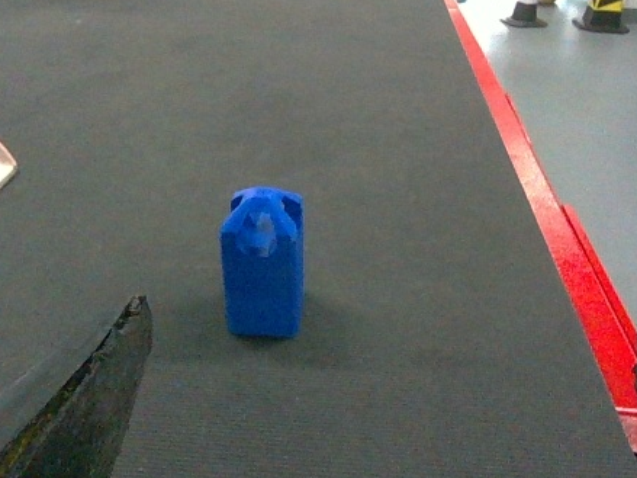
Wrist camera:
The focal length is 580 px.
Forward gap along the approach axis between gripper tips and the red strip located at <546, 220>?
33.2 cm.
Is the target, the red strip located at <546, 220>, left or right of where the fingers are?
Right.
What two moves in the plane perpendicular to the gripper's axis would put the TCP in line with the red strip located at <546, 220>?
Right 16.4 cm / down 22.5 cm.
